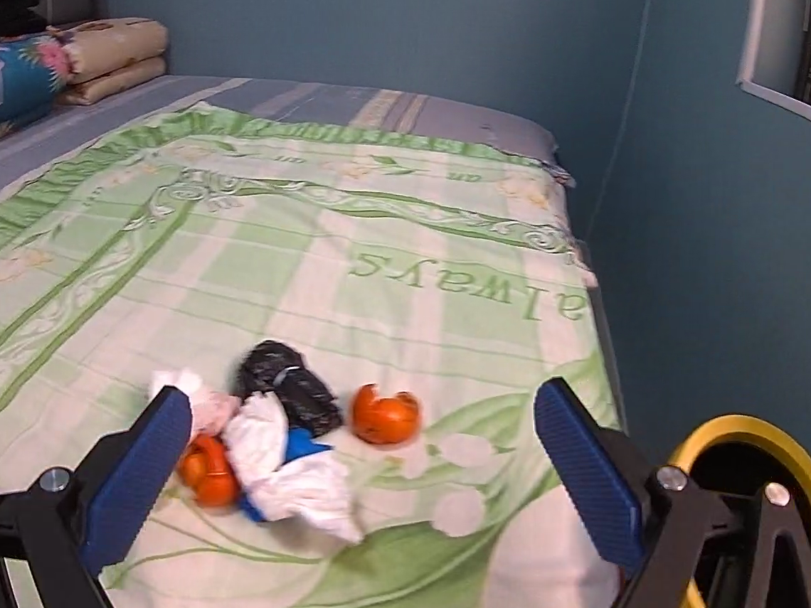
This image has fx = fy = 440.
[INFO] the orange peel cup at pixel column 385, row 417 end-to-end length: 6.5 cm
[INFO] front-most of the black crumpled bag at pixel column 289, row 386, the bed at pixel column 289, row 245: the black crumpled bag
